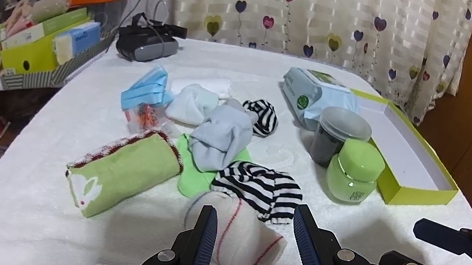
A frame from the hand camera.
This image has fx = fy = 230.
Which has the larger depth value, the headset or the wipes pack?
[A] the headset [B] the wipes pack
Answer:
[A]
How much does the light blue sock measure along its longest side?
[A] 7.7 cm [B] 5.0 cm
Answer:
[A]
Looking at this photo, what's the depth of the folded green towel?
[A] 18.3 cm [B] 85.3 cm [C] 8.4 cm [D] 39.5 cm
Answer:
[A]
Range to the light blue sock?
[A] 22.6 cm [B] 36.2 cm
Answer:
[A]
